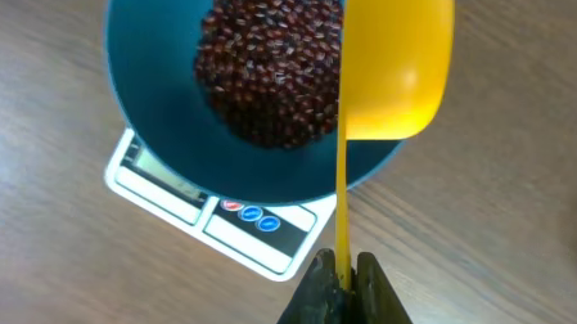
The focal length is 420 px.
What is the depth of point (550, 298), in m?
0.326
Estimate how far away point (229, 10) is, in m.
0.268
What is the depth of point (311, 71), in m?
0.269
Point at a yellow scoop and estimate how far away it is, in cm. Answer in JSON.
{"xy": [399, 14], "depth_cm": 9.7}
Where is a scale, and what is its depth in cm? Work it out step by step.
Location: (265, 235)
Endpoints: (106, 173), (313, 241)
Apparent span = sqrt((313 - 106)**2 + (241 - 173)**2) = 218 px
True span ~ 15.8 cm
Depth = focal length * true span / apparent span = 420 * 15.8 / 218 = 30.4 cm
